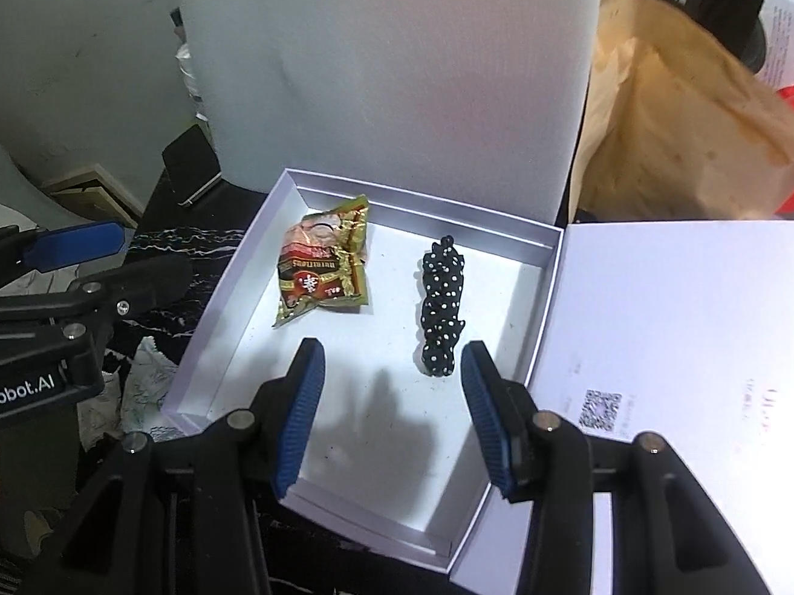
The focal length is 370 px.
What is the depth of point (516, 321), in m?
0.263
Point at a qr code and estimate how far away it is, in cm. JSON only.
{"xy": [599, 409], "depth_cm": 15.2}
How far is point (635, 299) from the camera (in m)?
0.171
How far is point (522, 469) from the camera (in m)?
0.066
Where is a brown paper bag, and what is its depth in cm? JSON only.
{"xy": [684, 121], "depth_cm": 14.8}
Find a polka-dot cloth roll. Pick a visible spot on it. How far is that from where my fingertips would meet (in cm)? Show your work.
Where the fingertips would meet: at (394, 351), depth ~ 12.9 cm
Polka-dot cloth roll: at (441, 309), depth ~ 25.7 cm
Forward = object depth - fingertip depth = 25.7 - 12.9 = 12.8 cm
Right of the fingertips ~ 3.4 cm
Down from the fingertips ~ 0.6 cm
Straight-line distance = sqrt(forward**2 + right**2 + down**2) = sqrt(12.8**2 + 3.4**2 + 0.6**2) = 13.3 cm
